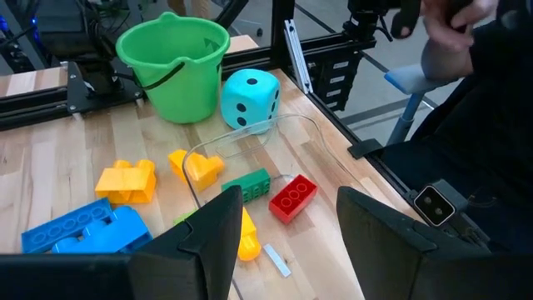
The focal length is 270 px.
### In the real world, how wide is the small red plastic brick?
about 0.038 m

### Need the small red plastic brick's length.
about 0.068 m

